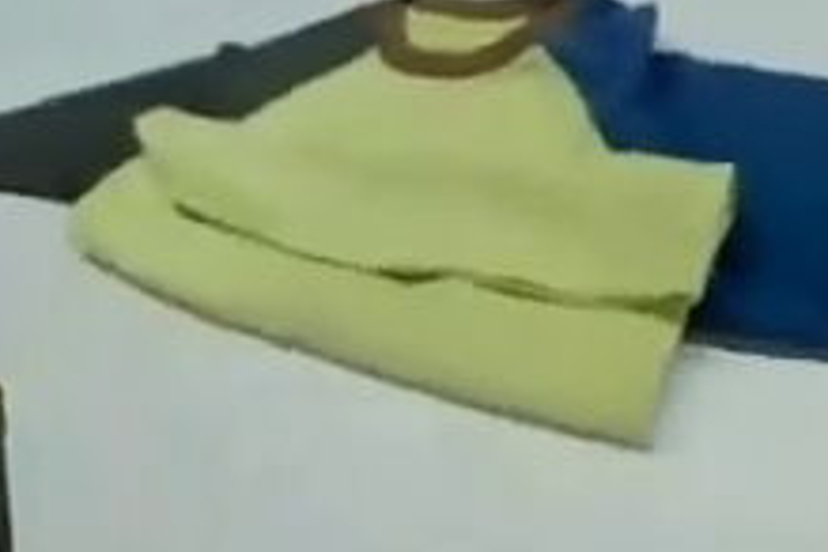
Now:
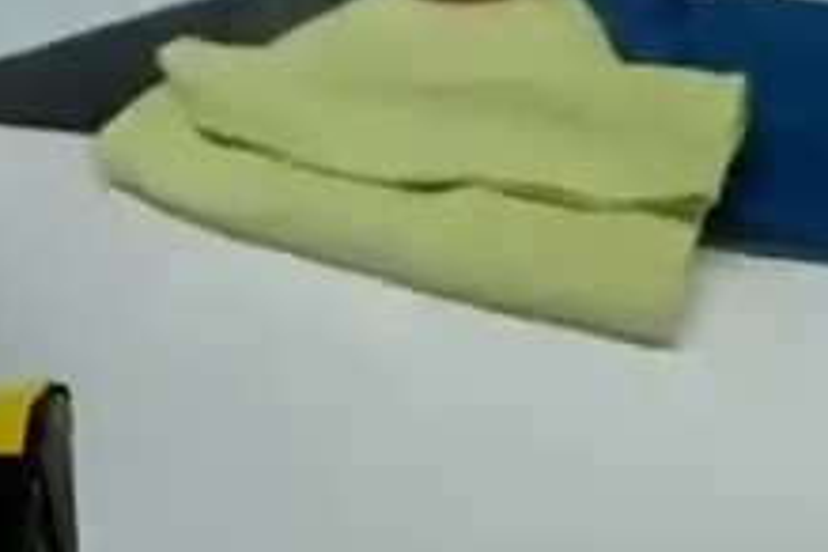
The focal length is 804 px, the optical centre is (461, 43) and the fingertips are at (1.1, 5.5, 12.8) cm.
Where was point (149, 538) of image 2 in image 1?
out of view
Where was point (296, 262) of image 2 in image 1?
[272, 350]
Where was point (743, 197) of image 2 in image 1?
[728, 291]
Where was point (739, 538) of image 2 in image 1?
out of view
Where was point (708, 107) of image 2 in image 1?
[694, 197]
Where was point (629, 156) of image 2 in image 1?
[611, 248]
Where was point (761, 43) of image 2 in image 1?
[751, 123]
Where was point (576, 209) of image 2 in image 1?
[556, 304]
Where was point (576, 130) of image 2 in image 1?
[558, 218]
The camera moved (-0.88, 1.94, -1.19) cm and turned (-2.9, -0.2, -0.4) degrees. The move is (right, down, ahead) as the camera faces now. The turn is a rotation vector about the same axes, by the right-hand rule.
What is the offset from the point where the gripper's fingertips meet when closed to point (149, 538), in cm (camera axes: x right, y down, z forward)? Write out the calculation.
In image 1: out of view, so can't triangulate
Depth ≈ 26.7 cm
Right of the camera ≈ -12.8 cm
Down from the camera ≈ 20.5 cm
Offset = (right, down, depth) - fingertips = (-12.8, 20.5, 26.7) - (1.1, 5.5, 12.8) = (-13.9, 15.0, 13.9) cm
Between the fingers? no
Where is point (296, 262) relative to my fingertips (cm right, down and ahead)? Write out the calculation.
In image 1: (272, 350)
Lens distortion: too large to triangulate
Depth ≈ 35.9 cm
Right of the camera ≈ -7.7 cm
Down from the camera ≈ 10.2 cm
Offset = (right, down, depth) - fingertips = (-7.7, 10.2, 35.9) - (1.1, 5.5, 12.8) = (-8.8, 4.7, 23.1) cm
Between the fingers? no
